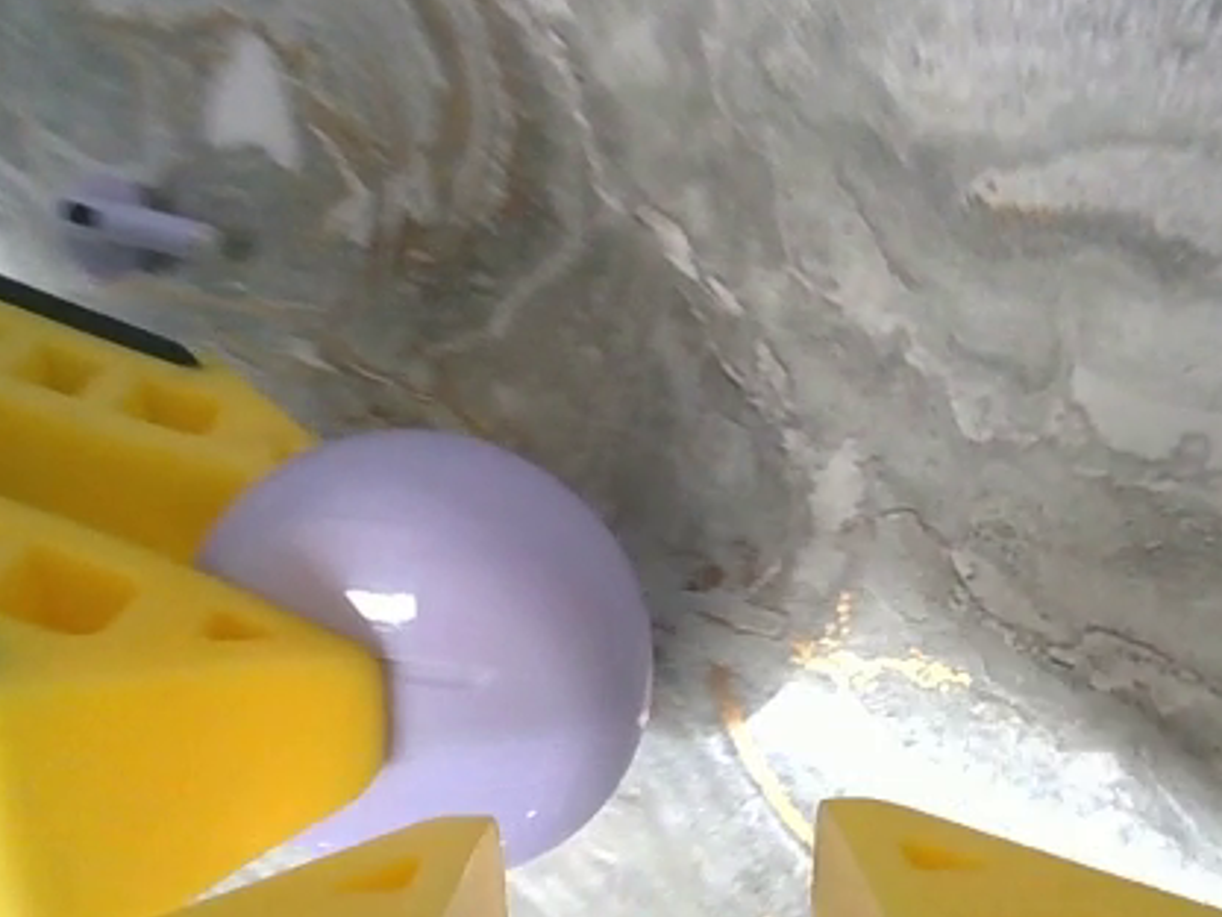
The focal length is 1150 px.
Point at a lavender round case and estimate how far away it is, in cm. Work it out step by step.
Pixel: (471, 630)
Edge pixels: (373, 433), (519, 865)
Span in pixels = √((519 - 373)² + (865 - 433)²) = 456 px
True span ≈ 4.6 cm
Depth = focal length · true span / span in pixels = 1150 · 4.6 / 456 = 11.6 cm
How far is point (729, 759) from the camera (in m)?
0.13
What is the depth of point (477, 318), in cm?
14.5
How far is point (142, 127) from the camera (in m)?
0.18
